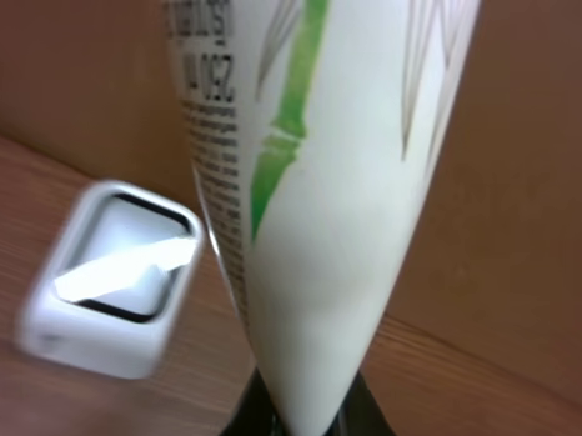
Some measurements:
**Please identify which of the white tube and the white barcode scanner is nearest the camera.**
The white tube

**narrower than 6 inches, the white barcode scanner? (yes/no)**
Yes

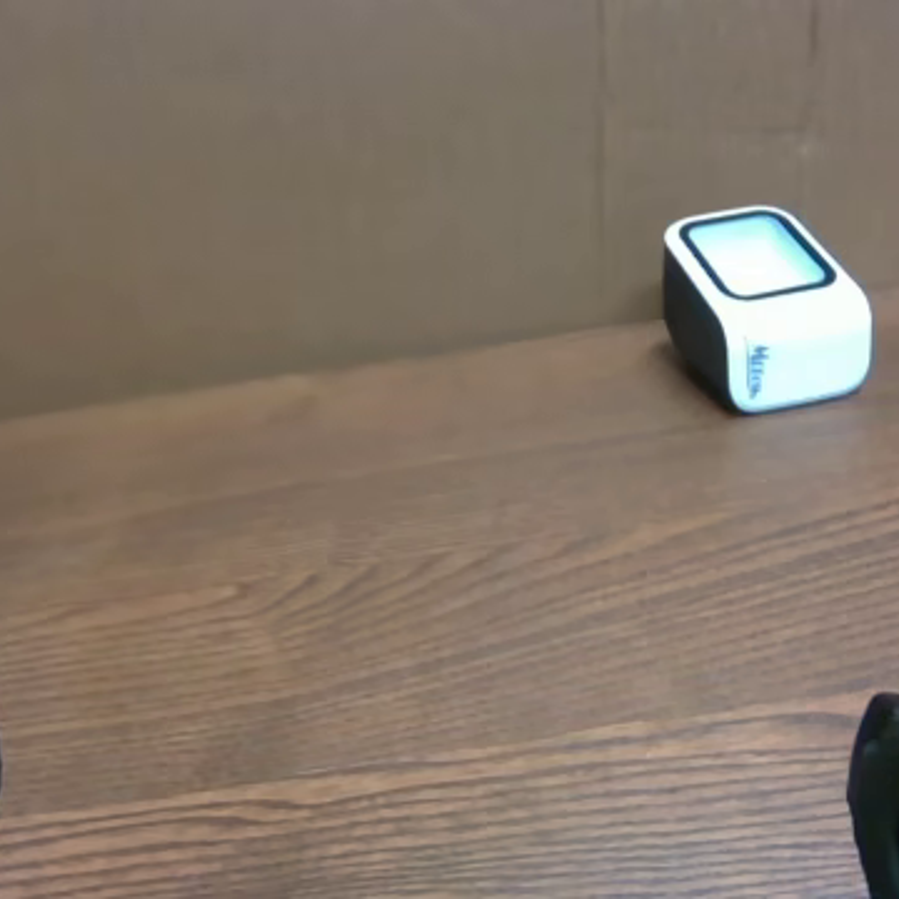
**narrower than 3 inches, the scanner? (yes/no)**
No

